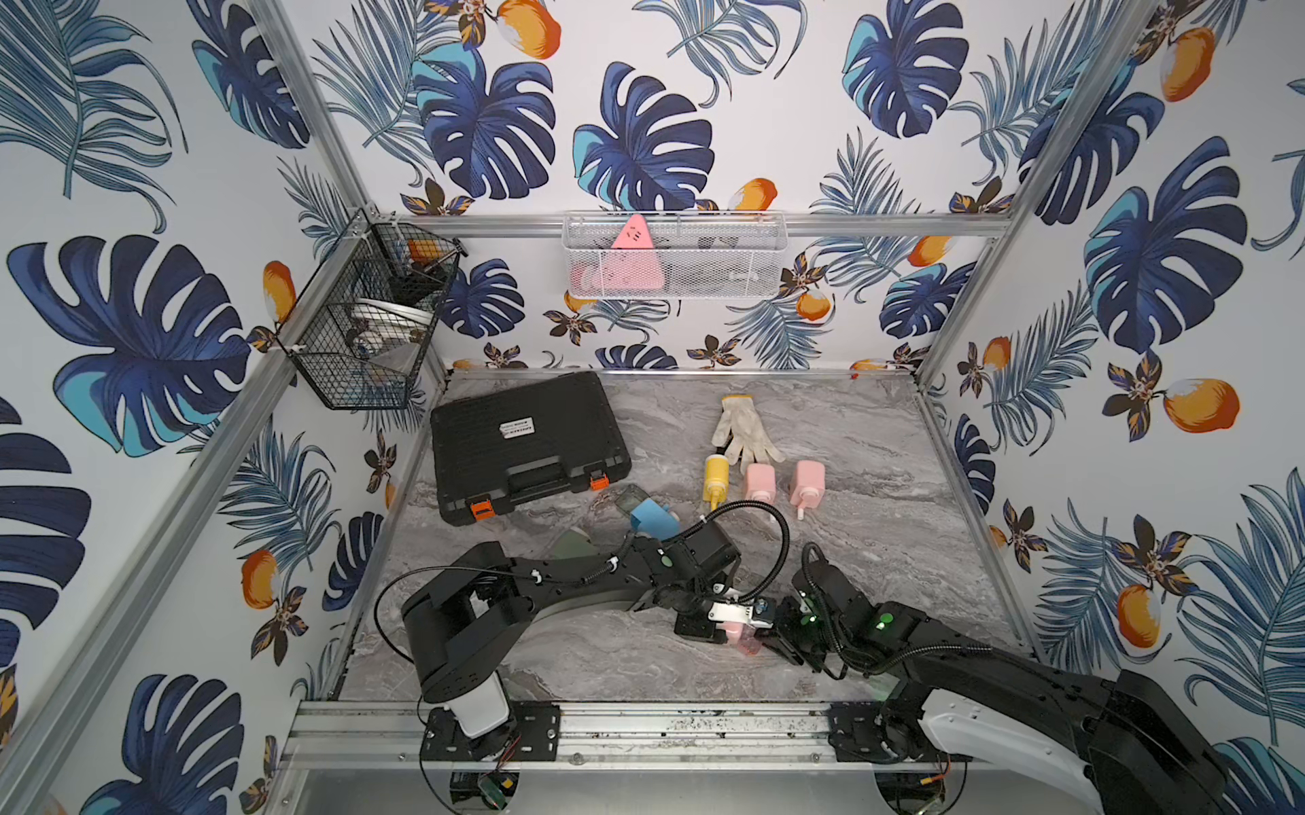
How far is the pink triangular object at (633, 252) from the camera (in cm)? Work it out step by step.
Endpoints: (633, 214), (633, 291)
Real size ≈ 13.6 cm
Apparent size = 291 - 214 = 77 px
Focal length ≈ 510 px
Distance from the camera = focal length · real size / apparent size = 510 · 13.6 / 77 = 90.1 cm
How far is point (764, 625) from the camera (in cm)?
71.2
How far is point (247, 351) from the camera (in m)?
0.683
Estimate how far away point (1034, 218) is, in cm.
91.6
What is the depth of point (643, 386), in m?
1.231
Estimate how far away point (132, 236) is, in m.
0.535
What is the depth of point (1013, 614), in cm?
91.4
